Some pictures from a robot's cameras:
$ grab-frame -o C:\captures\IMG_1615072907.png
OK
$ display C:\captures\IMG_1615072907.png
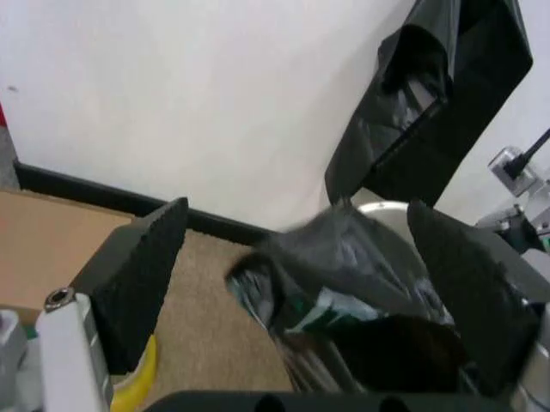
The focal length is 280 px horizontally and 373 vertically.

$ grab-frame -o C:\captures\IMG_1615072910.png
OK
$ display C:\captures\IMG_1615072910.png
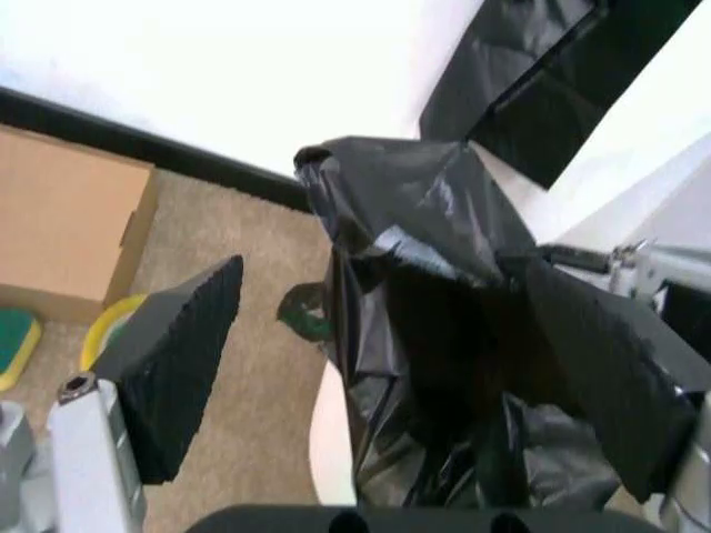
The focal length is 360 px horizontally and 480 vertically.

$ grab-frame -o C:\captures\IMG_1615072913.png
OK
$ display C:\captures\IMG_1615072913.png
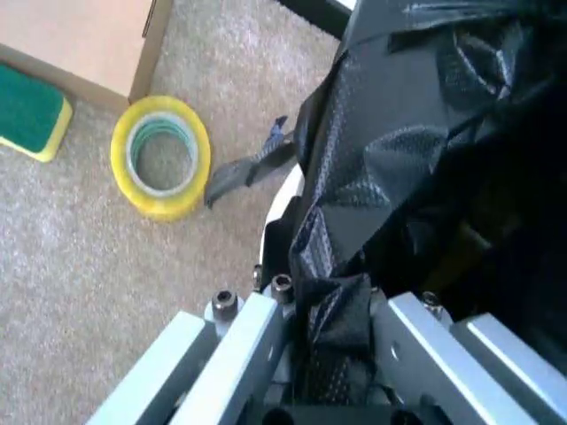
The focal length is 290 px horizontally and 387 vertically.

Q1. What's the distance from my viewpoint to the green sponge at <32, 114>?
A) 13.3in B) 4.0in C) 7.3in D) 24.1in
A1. A

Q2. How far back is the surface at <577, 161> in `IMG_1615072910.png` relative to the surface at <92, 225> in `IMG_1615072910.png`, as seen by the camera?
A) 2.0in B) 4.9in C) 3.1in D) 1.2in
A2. B

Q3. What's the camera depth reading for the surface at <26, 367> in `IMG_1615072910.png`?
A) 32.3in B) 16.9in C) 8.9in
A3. B

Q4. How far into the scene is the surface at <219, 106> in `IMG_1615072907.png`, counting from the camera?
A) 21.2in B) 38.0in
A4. A

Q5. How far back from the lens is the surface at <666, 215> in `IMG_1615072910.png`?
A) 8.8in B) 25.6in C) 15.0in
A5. B

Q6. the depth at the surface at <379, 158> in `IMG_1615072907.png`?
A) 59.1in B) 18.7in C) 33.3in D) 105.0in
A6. B

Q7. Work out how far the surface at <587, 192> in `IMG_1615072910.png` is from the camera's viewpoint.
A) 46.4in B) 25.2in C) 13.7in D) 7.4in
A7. B

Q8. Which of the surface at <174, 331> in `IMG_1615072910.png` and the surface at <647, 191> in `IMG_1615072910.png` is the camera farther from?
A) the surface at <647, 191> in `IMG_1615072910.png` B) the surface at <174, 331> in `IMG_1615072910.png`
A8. A

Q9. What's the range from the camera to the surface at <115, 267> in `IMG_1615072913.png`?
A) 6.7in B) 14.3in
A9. B

